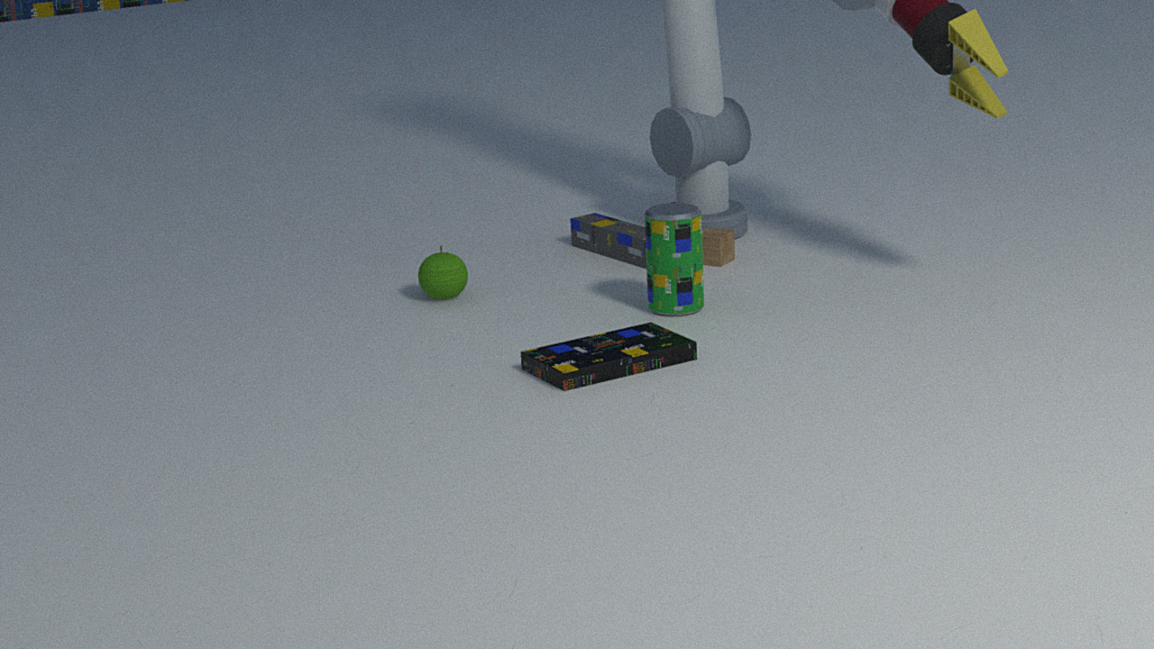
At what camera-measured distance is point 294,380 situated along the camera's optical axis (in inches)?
86.91

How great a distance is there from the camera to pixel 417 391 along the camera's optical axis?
215.4 cm

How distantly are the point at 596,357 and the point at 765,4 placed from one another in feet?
8.506

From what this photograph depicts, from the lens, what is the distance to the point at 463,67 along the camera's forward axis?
4015 mm

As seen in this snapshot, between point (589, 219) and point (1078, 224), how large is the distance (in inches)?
25.32

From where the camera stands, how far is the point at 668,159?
8.736 ft

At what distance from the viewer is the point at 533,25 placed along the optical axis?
447.2 cm

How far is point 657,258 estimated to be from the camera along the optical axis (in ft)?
7.698

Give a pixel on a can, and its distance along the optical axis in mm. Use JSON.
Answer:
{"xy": [674, 260], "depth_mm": 2340}

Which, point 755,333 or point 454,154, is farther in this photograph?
point 454,154

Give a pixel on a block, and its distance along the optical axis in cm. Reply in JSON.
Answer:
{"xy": [718, 246], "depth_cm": 255.1}

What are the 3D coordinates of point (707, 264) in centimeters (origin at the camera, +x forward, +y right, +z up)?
(256.6, 16.4, 7.6)

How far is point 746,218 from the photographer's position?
2691 mm

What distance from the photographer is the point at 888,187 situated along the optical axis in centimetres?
291.0

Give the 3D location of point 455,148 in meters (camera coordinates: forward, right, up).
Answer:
(3.301, -0.197, 0.286)

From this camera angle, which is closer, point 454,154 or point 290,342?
point 290,342

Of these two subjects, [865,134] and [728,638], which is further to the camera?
[865,134]

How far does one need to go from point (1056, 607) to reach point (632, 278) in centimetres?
102.8

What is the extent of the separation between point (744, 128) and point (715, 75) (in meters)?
0.081
